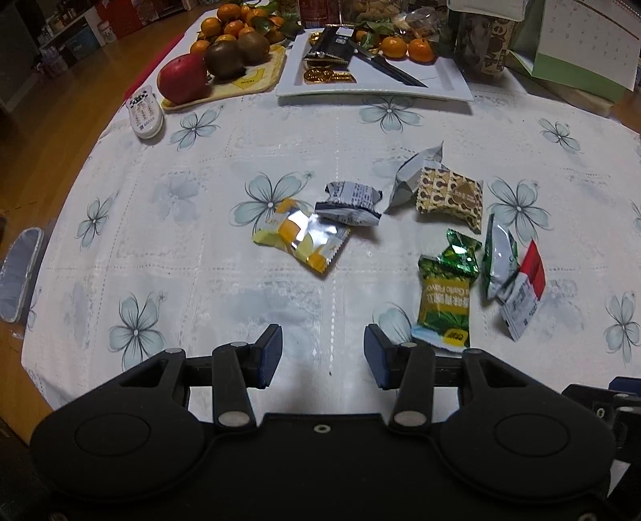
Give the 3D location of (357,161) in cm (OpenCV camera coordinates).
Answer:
(3.4, -10.1, 28.9)

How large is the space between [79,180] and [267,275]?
0.38 m

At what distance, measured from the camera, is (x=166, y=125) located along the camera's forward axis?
35.5cm

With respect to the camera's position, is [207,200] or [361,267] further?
[207,200]

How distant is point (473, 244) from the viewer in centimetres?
21.9

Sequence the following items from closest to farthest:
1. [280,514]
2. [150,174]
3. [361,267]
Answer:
[280,514]
[361,267]
[150,174]

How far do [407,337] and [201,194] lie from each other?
243mm

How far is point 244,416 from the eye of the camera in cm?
6.2

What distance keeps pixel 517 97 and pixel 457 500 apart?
479 millimetres

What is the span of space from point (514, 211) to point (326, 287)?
19.9 centimetres

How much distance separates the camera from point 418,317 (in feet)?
0.69

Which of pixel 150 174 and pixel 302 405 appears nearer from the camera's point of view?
pixel 302 405

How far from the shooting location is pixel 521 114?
309 millimetres

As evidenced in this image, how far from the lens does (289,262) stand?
0.819ft

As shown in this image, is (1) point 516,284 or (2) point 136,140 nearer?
(1) point 516,284

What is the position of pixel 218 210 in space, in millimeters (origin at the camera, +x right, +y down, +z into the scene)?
(-104, -51, 281)

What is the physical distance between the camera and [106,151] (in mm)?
359

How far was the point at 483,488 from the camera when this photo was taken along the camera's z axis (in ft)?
0.12

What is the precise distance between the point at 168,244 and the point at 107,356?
0.435ft

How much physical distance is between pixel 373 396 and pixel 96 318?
0.929ft

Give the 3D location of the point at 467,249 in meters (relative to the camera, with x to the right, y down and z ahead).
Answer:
(0.111, -0.010, 0.213)

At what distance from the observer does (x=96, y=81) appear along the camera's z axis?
126.0 cm

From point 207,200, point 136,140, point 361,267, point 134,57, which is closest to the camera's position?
point 361,267
